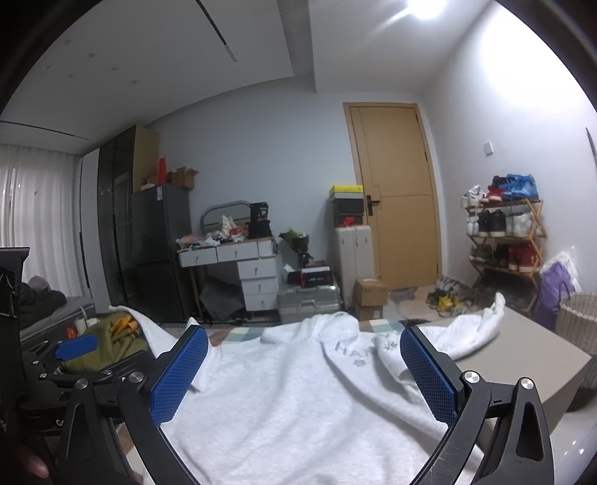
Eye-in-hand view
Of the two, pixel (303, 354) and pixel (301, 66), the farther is pixel (301, 66).
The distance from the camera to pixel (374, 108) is 1.9 meters.
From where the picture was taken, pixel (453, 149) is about 1.6 meters away.
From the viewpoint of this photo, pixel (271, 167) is 2.1 meters away.
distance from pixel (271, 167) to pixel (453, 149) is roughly 1.7 meters
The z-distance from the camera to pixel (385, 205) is 2.1 meters.
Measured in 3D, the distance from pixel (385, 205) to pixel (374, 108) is 1.0 meters.
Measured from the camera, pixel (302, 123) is 2.0 meters away.
